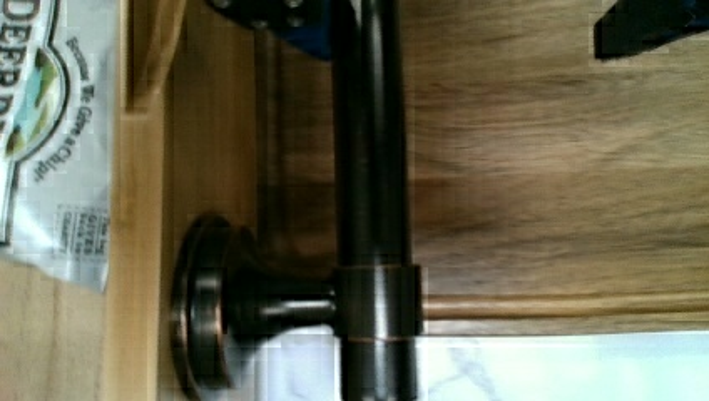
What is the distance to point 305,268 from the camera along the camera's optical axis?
0.703 ft

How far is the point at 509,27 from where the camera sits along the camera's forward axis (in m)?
0.23

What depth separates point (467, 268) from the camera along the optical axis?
8.38 inches

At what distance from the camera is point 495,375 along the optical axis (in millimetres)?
220

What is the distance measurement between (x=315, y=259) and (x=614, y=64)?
0.15 m

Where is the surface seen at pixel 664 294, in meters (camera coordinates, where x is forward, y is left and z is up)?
(0.211, -0.123, -0.041)

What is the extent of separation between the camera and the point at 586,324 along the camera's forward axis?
21.2 centimetres

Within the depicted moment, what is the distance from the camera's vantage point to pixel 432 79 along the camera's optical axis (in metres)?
0.22

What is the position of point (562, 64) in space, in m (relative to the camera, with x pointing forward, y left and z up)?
(0.222, -0.086, 0.056)

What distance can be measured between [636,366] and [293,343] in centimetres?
14.6

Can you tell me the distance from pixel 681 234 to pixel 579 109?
0.07m

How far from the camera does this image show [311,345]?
0.23m

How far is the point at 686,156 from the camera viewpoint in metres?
0.22

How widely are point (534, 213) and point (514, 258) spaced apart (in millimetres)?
21

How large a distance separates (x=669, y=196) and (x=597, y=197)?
0.03 metres

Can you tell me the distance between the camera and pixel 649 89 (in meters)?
0.22

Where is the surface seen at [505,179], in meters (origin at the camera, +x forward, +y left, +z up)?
(0.217, -0.060, 0.007)

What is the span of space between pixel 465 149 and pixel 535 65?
0.156 ft
